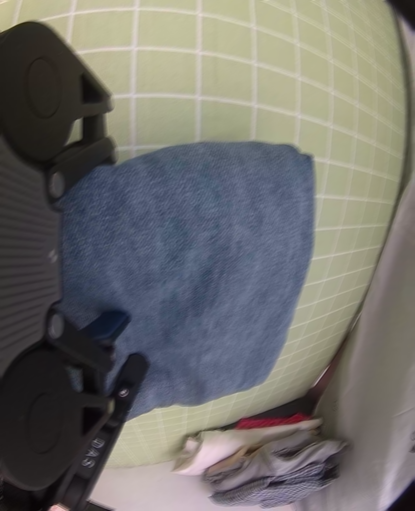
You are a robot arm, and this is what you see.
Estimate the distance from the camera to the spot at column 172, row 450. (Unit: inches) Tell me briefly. About 19.3 in from the camera.
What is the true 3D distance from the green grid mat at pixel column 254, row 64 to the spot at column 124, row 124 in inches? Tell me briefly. ~4.5 in
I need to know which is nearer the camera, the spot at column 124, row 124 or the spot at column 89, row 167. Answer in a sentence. The spot at column 89, row 167 is closest.
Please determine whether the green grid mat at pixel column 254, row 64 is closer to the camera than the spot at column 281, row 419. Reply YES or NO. YES.
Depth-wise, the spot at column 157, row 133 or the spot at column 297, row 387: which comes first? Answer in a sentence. The closer one is the spot at column 157, row 133.
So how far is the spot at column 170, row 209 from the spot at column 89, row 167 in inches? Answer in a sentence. They're about 1.5 in apart.
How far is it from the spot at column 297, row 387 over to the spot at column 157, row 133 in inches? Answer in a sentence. They're about 23.7 in apart.
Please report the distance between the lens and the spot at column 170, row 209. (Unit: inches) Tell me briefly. 4.0 in.
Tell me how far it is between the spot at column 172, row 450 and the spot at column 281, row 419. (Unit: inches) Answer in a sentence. I'd say 12.1 in.
